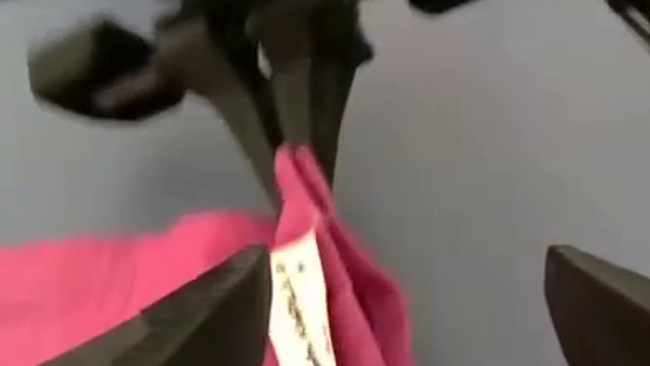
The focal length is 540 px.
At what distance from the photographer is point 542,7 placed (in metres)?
0.354

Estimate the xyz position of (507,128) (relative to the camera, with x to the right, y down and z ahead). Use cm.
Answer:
(9.1, -2.7, 26.3)

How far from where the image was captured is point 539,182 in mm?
231

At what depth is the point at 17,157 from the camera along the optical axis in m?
0.315

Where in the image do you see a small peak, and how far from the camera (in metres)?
[298,167], 0.189 metres

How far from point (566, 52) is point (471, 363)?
0.696 ft

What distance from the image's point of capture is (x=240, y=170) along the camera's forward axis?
272mm

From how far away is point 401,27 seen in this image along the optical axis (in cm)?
36.4

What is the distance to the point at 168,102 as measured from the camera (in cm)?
26.6

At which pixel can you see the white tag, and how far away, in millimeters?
[298,338], 163 millimeters

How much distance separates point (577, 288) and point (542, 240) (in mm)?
124

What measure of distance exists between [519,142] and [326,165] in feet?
0.353

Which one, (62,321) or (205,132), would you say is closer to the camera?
(62,321)

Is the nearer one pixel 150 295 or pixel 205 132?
pixel 150 295

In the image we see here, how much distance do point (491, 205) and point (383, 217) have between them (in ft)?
0.153

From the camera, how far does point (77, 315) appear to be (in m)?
0.217

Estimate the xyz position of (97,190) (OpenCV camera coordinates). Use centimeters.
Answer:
(-11.5, 0.4, 28.0)

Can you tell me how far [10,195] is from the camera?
288mm

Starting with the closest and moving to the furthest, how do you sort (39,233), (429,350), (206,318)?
(206,318)
(429,350)
(39,233)
